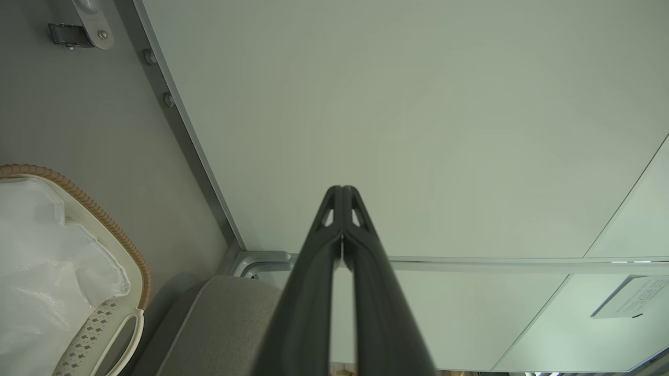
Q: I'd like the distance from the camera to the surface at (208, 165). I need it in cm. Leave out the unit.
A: 69.9
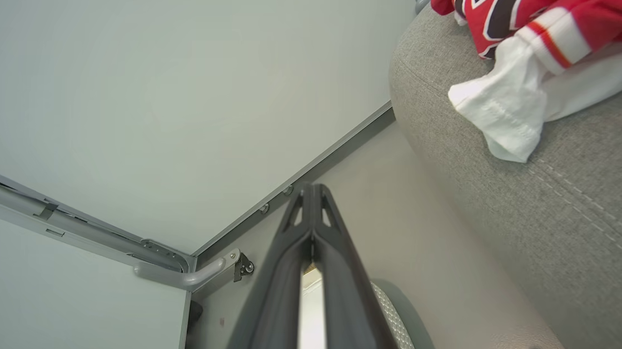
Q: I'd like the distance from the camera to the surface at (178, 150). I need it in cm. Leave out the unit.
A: 64.4
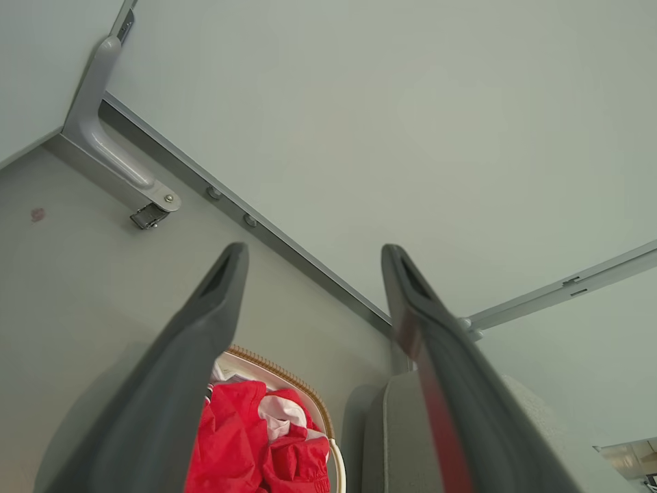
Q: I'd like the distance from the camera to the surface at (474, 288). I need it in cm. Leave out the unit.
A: 80.7
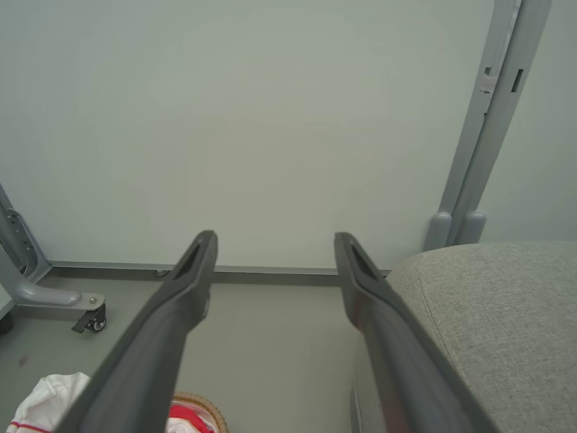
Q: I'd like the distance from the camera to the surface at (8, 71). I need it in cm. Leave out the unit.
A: 46.6
